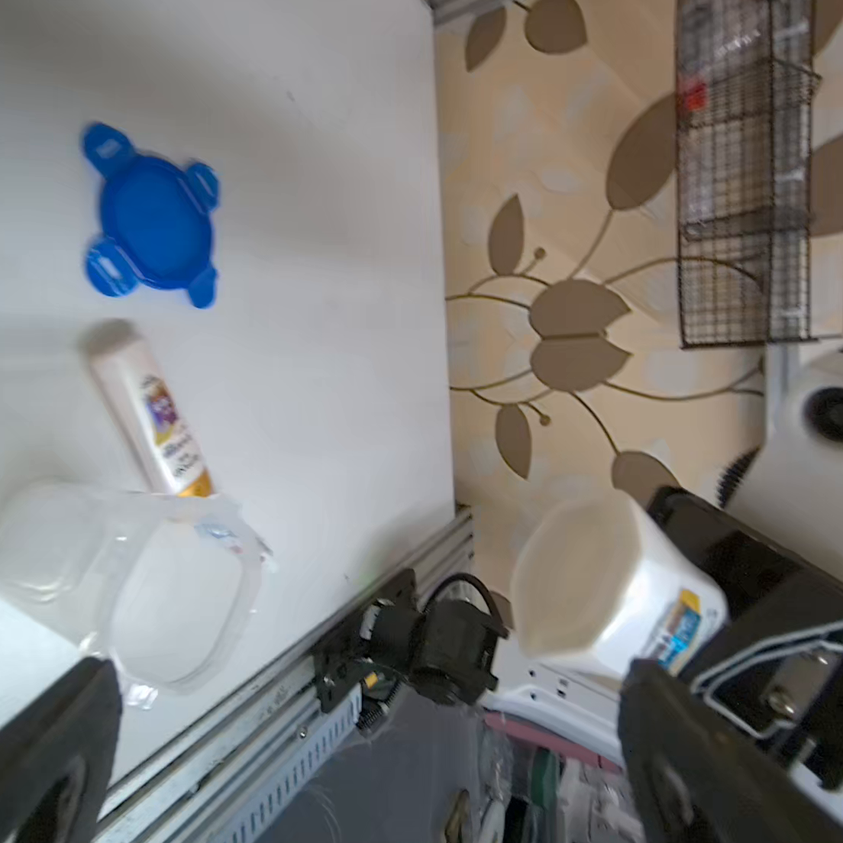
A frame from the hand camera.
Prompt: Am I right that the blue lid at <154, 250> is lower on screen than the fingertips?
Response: no

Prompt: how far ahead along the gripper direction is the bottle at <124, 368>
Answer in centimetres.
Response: 23.5

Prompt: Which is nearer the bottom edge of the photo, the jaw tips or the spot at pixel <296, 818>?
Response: the spot at pixel <296, 818>

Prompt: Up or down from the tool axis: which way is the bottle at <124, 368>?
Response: down

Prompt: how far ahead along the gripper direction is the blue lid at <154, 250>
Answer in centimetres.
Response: 29.7

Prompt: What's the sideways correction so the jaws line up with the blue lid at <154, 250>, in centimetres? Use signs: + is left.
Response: 14.9

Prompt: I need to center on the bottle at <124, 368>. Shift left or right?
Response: left

